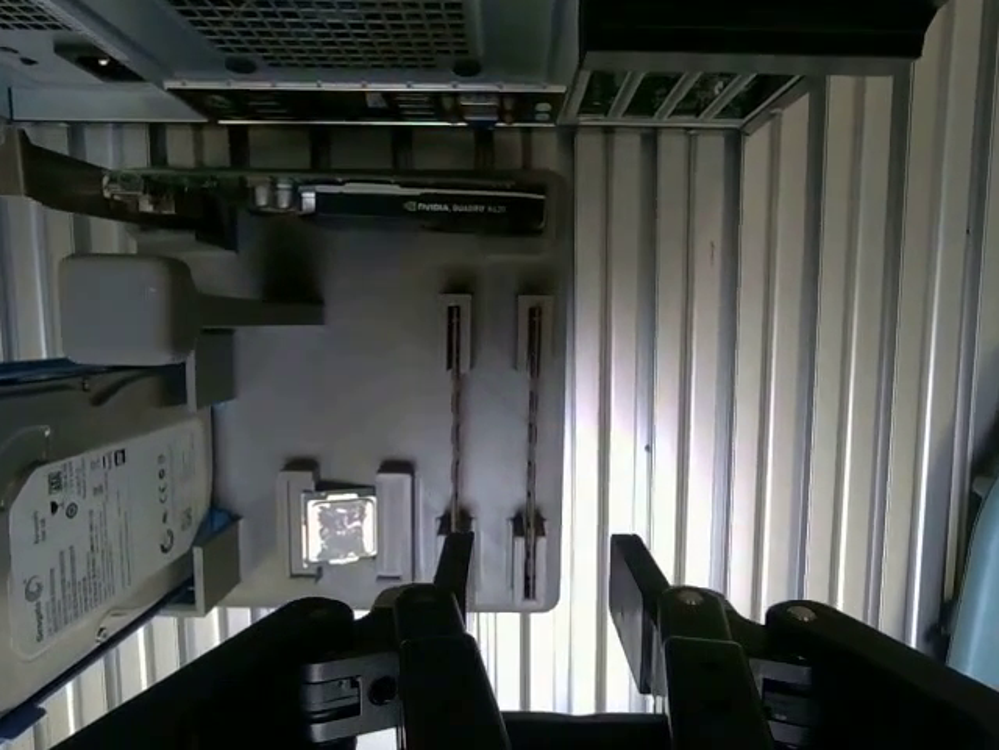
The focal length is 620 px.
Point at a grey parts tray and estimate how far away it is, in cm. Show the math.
Location: (348, 397)
Edge pixels: (237, 386), (563, 394)
Size in the image = sqrt((563 - 237)^2 + (394 - 386)^2) = 326 px
True size ≈ 15.9 cm
Distance = focal length * true size / size in the image = 620 * 15.9 / 326 = 30.2 cm
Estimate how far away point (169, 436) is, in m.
0.26
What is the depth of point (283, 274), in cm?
29.4
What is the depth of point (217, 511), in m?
0.30
